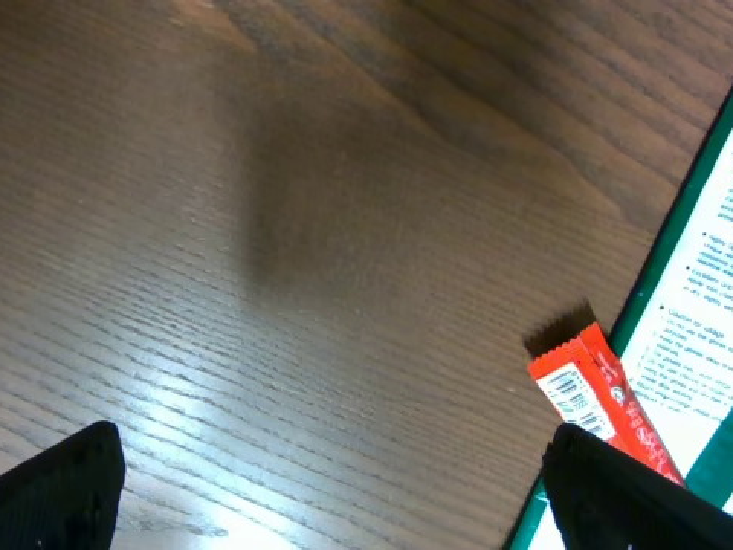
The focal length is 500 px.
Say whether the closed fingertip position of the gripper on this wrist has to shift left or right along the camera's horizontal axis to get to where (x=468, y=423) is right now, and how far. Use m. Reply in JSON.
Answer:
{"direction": "right", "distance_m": 0.050}

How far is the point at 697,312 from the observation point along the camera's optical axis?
206mm

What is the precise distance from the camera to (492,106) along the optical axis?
199 millimetres

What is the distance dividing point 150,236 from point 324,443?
109 mm

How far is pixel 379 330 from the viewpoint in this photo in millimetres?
202

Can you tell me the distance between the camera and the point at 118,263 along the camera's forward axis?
0.185 meters

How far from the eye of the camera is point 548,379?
7.84 inches

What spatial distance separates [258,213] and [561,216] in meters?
0.122

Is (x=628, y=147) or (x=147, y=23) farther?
(x=628, y=147)

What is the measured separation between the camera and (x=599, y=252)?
0.691ft

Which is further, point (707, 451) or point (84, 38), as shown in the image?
point (707, 451)

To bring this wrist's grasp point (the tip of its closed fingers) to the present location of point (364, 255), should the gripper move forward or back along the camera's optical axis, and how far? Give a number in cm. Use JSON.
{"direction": "forward", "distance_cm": 10.3}

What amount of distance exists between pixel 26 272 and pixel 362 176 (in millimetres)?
135

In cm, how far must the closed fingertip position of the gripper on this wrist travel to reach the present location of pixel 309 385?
10.7

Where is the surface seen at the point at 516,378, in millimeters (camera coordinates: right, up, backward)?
(62, -43, -211)

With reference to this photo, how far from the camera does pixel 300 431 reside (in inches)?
7.93

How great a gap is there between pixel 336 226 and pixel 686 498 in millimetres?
147

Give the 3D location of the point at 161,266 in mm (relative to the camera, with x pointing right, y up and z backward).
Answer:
(-80, 3, -188)

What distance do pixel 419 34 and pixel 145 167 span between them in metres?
0.117

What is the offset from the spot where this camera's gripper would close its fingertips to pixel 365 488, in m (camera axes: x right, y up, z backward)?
(0.007, -0.055, -0.113)

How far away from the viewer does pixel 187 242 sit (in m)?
0.188

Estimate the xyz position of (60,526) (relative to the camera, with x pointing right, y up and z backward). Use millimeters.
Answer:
(-49, -40, -75)

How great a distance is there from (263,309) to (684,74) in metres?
0.195

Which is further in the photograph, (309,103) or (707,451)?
(707,451)

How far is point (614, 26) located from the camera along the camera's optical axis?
0.203 m
